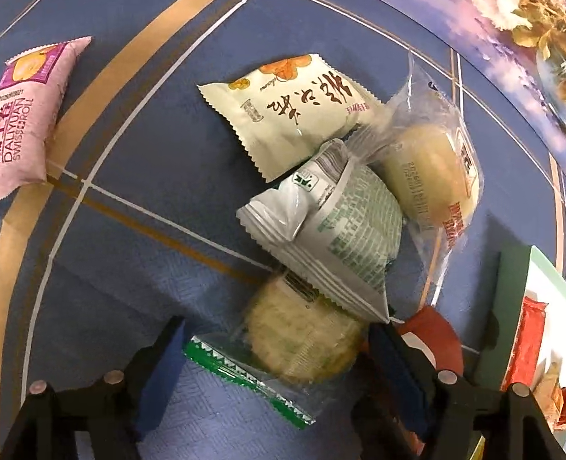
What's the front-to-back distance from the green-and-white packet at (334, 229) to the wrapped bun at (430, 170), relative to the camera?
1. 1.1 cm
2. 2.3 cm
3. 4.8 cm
2
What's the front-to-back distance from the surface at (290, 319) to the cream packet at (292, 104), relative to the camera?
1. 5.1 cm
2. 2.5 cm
2
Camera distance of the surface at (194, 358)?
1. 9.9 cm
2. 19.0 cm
1
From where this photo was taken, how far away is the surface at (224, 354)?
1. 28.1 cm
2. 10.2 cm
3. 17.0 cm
2
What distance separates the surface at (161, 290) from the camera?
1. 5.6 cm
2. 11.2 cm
2
